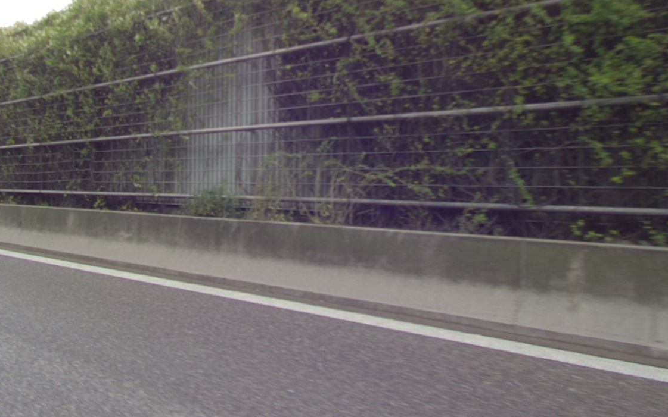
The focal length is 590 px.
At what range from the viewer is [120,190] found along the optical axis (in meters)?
11.0

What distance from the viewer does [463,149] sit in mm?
6570

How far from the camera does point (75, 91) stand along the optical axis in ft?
36.9

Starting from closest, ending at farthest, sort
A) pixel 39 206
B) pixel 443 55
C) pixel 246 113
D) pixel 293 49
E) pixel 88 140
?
pixel 443 55
pixel 293 49
pixel 246 113
pixel 88 140
pixel 39 206

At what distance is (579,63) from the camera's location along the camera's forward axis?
5.96 m

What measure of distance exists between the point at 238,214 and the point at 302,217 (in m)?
1.12

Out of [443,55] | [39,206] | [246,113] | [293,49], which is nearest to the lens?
[443,55]

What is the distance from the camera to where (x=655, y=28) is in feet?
17.9

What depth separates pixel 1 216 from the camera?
39.2 ft

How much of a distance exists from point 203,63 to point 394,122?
3.70 meters

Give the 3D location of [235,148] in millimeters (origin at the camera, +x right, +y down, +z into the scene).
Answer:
(-1529, -909, 9081)

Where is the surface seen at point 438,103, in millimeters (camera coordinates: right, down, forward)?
(1198, -1177, 6912)

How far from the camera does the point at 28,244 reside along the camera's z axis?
10.9 m

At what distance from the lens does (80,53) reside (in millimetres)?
10765

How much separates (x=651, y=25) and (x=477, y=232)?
2.51 m

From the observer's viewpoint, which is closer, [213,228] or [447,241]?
[447,241]

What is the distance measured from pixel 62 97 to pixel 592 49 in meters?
10.1

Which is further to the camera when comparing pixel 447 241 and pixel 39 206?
pixel 39 206

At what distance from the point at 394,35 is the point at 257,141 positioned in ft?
8.99

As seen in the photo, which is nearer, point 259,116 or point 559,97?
point 559,97

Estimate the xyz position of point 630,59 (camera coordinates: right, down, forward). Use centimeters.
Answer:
(269, -133, 561)

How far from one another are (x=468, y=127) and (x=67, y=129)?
8.52 metres

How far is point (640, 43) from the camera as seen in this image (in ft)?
17.5
